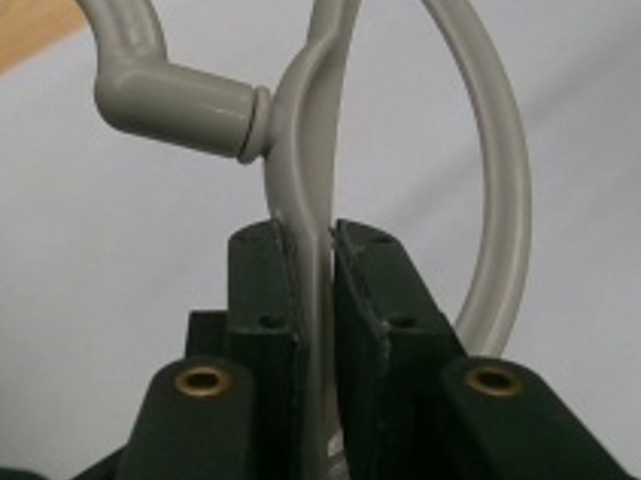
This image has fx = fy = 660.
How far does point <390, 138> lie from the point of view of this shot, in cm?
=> 38.7cm.
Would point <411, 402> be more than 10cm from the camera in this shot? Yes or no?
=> No.
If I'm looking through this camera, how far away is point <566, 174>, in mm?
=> 381mm.
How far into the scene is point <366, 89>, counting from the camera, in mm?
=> 405mm.
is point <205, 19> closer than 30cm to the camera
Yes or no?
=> No.
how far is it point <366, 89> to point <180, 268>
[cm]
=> 16.0cm.
